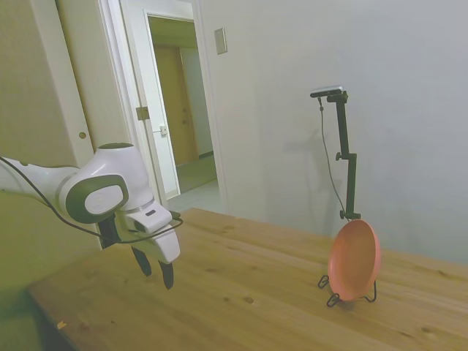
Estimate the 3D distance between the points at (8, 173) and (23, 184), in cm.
3.2
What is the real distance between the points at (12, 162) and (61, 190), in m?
0.097
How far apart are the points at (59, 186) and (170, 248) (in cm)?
24.0
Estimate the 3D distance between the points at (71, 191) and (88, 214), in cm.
4.8
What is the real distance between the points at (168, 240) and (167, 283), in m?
0.138
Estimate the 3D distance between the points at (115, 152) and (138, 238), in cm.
21.1
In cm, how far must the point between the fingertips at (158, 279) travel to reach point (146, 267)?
4.6
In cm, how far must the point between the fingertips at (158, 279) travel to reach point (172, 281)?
5.1
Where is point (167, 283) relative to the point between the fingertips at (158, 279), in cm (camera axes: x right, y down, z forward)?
3.2, -0.7, -4.3
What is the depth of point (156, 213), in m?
0.602
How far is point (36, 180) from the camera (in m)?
0.546
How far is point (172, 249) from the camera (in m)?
0.602
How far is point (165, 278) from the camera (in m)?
0.658
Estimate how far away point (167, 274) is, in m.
0.658
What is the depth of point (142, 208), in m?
0.602
